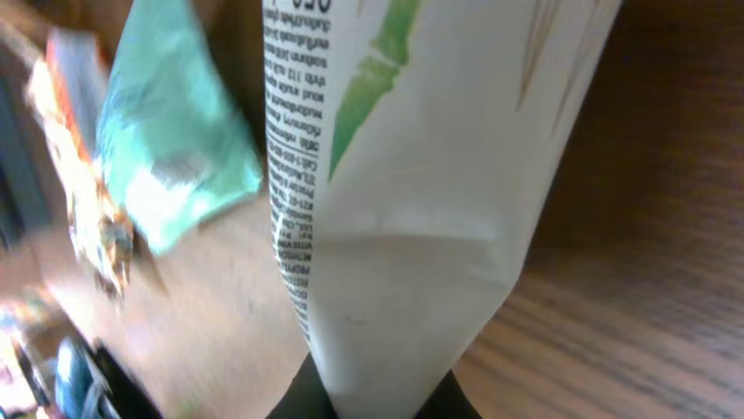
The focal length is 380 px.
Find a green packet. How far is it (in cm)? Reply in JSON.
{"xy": [179, 158], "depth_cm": 12.6}
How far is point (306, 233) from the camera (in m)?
0.062
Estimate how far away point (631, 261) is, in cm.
8.0
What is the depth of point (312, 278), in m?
0.062
